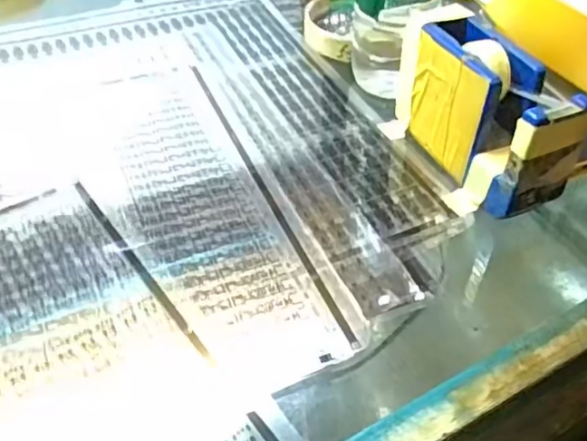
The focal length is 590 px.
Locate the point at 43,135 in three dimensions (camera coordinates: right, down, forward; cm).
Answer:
(-16.7, -5.7, 41.8)

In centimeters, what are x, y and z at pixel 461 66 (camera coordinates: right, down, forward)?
(10.3, -9.4, 35.1)

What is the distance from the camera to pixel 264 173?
392 millimetres

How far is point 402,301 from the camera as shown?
312 mm

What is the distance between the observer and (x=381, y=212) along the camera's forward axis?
0.364 meters

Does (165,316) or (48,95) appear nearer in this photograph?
(165,316)

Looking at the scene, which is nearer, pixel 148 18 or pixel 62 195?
pixel 62 195

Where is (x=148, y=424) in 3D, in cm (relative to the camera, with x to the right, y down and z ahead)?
(-6.4, 9.0, 26.6)

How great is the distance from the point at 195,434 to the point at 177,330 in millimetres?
58

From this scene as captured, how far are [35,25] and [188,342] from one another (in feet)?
1.247

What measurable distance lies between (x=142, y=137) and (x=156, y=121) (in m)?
0.020

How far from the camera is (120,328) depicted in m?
0.303

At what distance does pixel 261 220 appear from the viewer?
1.181 feet

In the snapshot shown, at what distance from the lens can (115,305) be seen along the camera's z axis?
314 mm

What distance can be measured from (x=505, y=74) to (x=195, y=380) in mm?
247

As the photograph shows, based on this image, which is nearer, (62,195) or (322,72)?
(62,195)

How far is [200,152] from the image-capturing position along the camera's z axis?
0.410 meters

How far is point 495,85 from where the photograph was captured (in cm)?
33.3

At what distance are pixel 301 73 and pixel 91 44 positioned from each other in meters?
0.178

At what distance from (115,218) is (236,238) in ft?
0.239

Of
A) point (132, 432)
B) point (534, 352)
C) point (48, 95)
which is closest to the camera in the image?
point (132, 432)

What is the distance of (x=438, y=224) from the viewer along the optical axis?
35.5 centimetres

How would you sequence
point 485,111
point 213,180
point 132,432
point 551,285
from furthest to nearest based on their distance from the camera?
point 551,285
point 213,180
point 485,111
point 132,432
